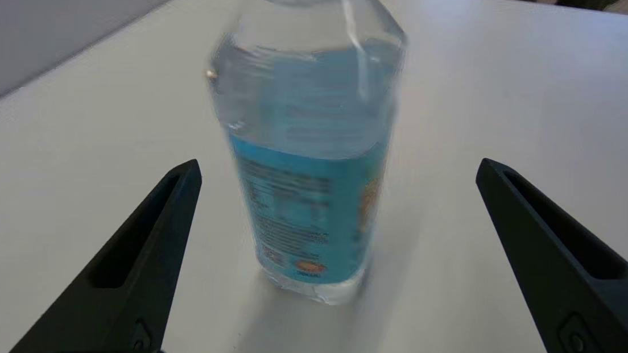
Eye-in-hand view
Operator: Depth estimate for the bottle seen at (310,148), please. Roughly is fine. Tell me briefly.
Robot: Seen from the camera, the bottle seen at (310,148) lies at a depth of 112 mm.
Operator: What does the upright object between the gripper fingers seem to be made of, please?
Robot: Clear plastic
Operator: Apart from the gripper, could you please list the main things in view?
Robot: A bottle with a blue label, a white surface
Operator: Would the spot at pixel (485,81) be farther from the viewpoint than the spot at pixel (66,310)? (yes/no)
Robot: Yes
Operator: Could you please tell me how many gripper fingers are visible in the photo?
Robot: There are two gripper fingers visible.
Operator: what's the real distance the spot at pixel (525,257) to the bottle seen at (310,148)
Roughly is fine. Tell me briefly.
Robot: The distance from the spot at pixel (525,257) to the bottle seen at (310,148) is 66 mm.
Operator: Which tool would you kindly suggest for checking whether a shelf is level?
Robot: A spirit level
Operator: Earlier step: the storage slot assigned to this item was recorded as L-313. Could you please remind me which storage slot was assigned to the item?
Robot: The assigned storage slot was L-313.
